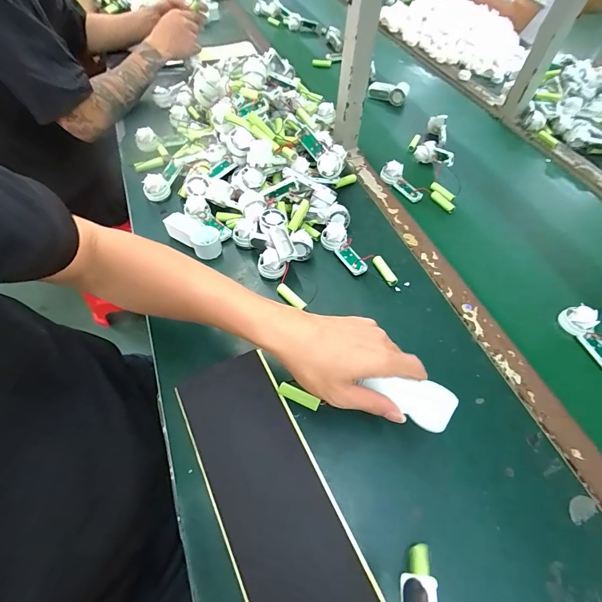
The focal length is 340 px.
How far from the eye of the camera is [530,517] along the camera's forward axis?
343 millimetres

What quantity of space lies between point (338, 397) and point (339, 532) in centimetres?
13.4

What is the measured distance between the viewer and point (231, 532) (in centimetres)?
33.0

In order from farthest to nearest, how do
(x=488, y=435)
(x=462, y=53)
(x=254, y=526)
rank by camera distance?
1. (x=462, y=53)
2. (x=488, y=435)
3. (x=254, y=526)

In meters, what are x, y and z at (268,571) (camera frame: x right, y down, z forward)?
(-0.029, 0.245, 0.314)

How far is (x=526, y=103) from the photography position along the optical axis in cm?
73.2

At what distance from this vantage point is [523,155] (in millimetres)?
699

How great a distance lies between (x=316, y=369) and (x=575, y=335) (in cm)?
39.5

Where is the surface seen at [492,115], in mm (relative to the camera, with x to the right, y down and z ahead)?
(474, -458, 810)

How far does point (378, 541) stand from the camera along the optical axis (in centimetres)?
33.8

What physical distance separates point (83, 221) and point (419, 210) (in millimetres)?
526

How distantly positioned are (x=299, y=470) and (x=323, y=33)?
1.377m

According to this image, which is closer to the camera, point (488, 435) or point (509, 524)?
point (509, 524)

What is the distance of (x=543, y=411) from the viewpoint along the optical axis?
398mm

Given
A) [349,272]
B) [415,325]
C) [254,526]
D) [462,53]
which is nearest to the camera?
[254,526]

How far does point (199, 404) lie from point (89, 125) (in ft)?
2.221

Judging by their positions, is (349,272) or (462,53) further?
(462,53)

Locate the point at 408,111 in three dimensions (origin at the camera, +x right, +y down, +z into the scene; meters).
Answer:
(0.269, -0.473, 0.824)

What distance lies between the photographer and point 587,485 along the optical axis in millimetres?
357

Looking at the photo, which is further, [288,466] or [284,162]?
[284,162]

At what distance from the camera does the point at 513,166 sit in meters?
0.683

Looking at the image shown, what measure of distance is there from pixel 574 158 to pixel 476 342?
53.8 centimetres

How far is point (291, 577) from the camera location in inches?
12.26
